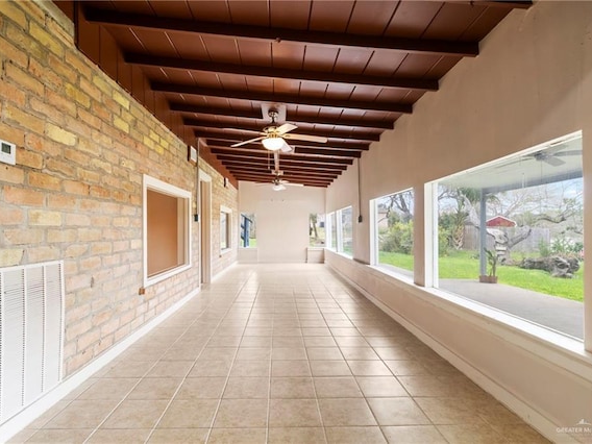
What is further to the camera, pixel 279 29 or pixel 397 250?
pixel 397 250

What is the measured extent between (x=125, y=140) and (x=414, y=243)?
3589 millimetres

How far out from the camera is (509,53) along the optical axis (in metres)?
2.29

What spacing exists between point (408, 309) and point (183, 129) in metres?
4.35

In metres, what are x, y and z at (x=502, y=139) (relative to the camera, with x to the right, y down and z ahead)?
(1.59, -0.64, 2.36)

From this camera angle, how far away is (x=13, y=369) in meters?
1.73

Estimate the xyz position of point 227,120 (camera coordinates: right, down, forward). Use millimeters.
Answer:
(-1138, -1682, 4850)

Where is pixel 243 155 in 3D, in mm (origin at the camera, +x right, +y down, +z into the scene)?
(-1259, -1568, 6960)

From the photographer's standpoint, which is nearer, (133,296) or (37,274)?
(37,274)

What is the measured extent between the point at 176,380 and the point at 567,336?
2.86 metres

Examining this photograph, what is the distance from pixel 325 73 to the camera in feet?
10.5

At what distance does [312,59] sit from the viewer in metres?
2.98

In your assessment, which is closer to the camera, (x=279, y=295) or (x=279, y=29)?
(x=279, y=29)

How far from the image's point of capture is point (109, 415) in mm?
2005

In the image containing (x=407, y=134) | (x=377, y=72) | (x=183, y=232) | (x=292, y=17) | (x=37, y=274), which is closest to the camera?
(x=37, y=274)

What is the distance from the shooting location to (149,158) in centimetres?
358

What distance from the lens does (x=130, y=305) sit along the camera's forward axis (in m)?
3.14

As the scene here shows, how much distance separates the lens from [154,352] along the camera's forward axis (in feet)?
9.87

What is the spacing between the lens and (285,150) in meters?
4.58

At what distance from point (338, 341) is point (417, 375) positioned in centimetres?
96

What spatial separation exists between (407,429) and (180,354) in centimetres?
216

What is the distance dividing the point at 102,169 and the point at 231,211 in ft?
23.4

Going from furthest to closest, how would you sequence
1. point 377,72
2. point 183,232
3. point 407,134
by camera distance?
point 183,232
point 407,134
point 377,72
